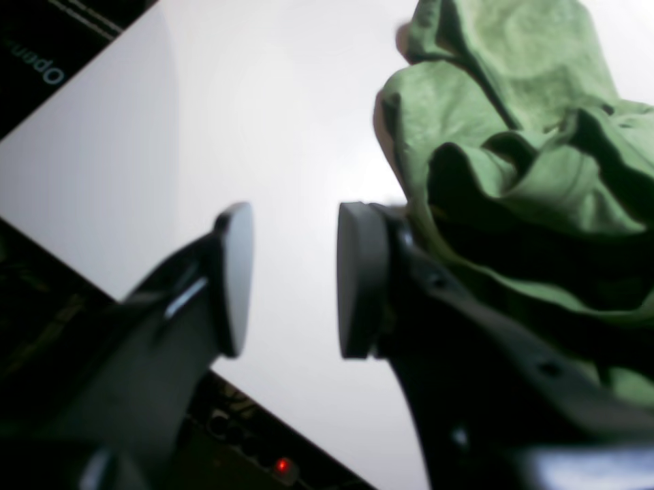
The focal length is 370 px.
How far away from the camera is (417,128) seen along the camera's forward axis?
10.13 inches

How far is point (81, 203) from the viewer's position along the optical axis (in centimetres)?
23.4

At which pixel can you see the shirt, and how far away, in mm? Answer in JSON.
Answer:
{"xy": [539, 171], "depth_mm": 177}

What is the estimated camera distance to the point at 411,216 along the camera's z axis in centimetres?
25.3

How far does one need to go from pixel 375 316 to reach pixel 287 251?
0.502 feet

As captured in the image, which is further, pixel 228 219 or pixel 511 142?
pixel 511 142

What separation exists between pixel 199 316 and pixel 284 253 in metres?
0.155

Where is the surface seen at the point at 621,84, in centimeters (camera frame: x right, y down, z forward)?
(24.4, -13.3, 32.3)

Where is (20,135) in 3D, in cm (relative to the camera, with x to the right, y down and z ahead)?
(-21.4, -7.7, 24.3)

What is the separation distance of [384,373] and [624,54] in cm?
34.6

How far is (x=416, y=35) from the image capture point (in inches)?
11.30

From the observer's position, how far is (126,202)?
238 millimetres

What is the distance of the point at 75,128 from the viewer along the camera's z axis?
250mm

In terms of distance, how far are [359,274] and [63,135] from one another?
261mm

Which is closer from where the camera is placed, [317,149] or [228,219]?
[228,219]

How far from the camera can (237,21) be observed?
29.6 centimetres

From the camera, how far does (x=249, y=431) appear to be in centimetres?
75.5

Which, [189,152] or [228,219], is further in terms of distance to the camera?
[189,152]
